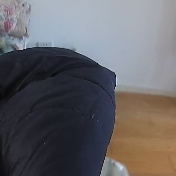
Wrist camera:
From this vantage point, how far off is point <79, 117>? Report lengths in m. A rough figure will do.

About 0.13 m.

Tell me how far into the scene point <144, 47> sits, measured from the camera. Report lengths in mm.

About 1370 mm.

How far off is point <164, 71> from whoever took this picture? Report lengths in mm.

About 1458 mm.

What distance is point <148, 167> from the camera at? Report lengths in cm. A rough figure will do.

About 85 cm.

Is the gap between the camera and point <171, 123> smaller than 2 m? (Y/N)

Y.

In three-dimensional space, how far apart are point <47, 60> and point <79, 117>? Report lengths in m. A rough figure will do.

About 0.10 m.

